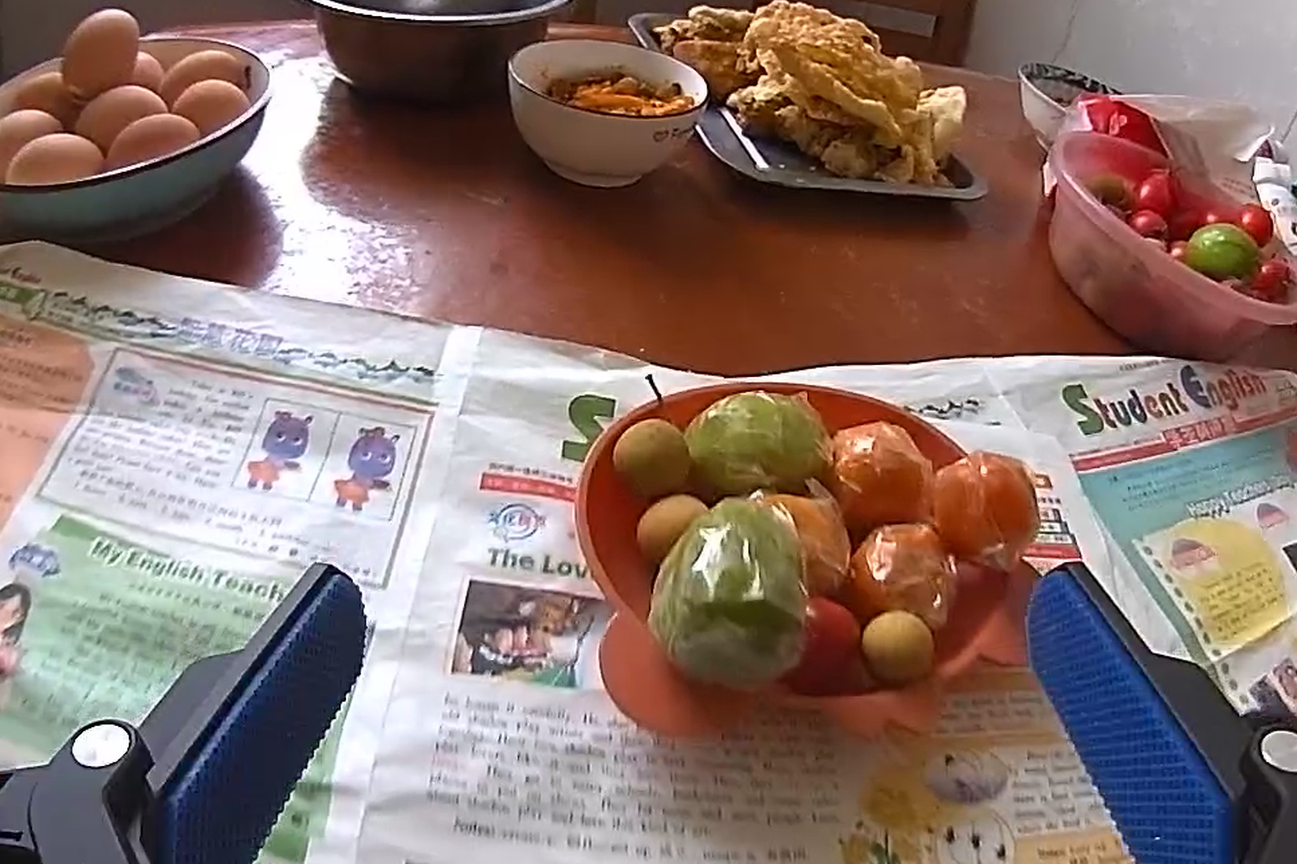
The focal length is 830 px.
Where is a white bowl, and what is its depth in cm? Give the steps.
Pixel: (584, 145)
Edges: (511, 105), (698, 123)
Size in pixels = √((698 − 511)² + (123 − 105)²) = 188 px
Real size ≈ 10.2 cm
Depth = focal length × real size / size in pixels = 830 × 10.2 / 188 = 45.0 cm
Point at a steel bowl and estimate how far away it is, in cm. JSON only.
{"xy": [427, 23], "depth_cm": 43.4}
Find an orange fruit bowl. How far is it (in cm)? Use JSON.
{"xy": [651, 690], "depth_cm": 21.5}
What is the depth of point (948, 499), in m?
0.263
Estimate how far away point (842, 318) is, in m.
0.419
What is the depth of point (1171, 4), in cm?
93.6
